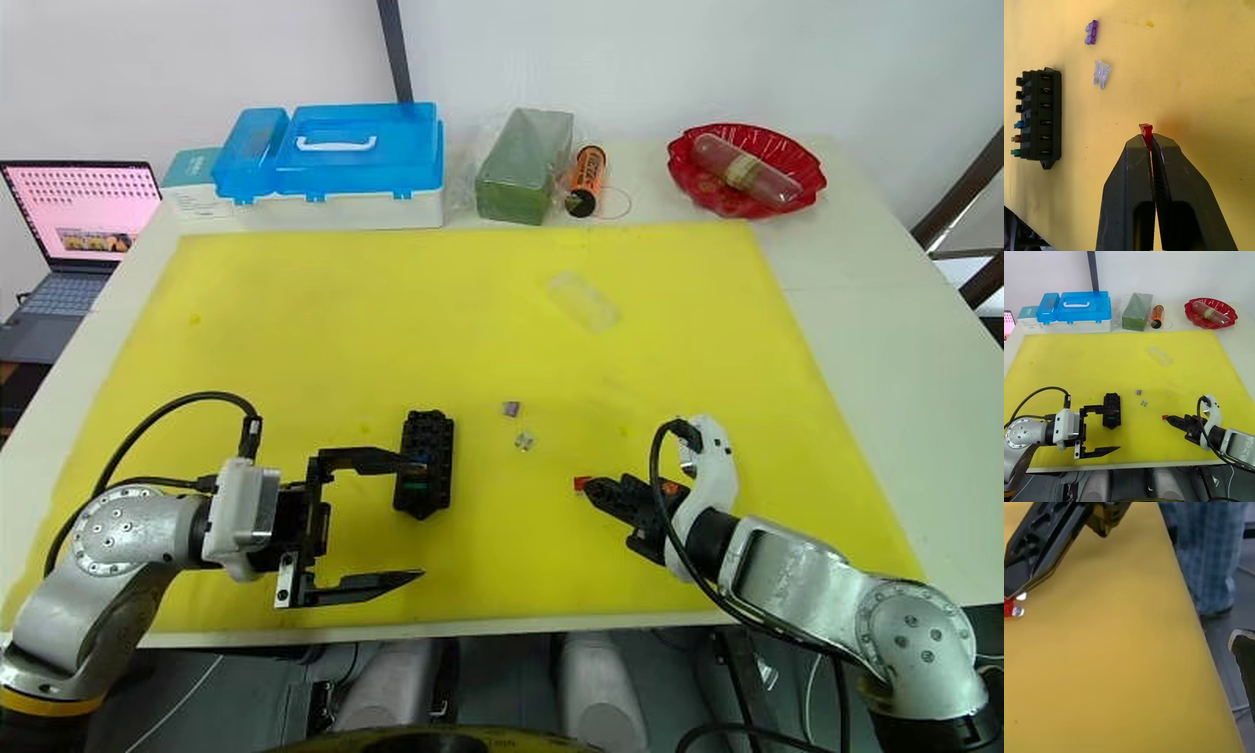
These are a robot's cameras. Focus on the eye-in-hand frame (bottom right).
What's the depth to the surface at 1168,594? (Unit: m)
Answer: 0.279 meters
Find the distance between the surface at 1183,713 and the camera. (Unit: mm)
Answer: 214 millimeters
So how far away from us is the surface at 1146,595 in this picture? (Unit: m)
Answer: 0.278 meters
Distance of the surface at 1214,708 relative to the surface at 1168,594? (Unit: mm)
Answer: 85 millimeters
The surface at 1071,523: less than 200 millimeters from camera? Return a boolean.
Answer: False
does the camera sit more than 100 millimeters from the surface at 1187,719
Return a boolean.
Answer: True
